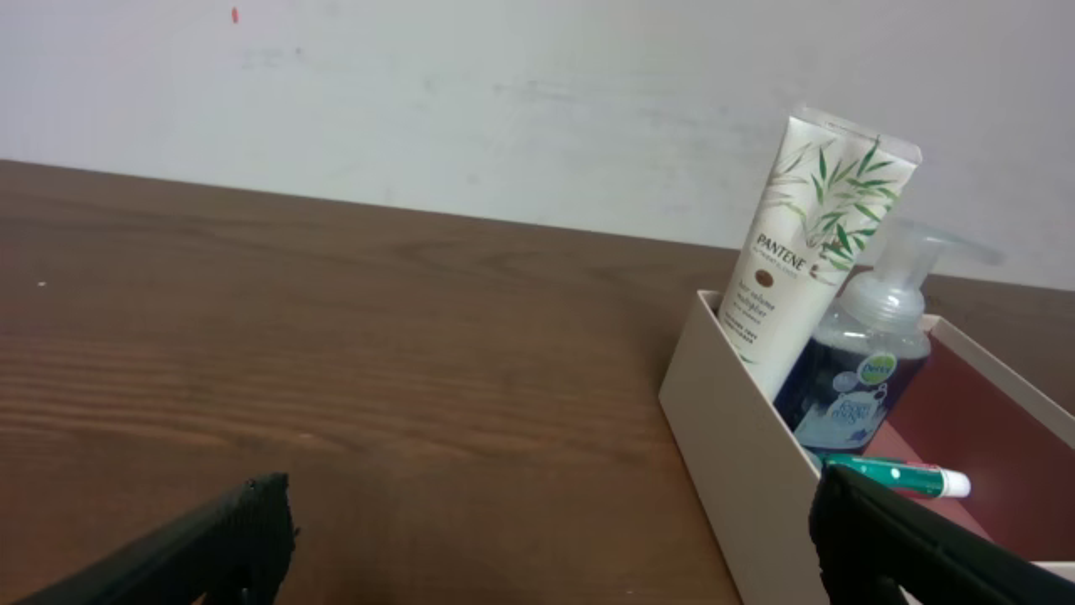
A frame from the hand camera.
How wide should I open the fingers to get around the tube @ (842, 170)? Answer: 5.6 cm
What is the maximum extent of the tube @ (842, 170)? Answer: 12.9 cm
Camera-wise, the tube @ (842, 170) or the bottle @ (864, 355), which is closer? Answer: the tube
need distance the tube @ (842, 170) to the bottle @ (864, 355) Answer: 11.8 cm
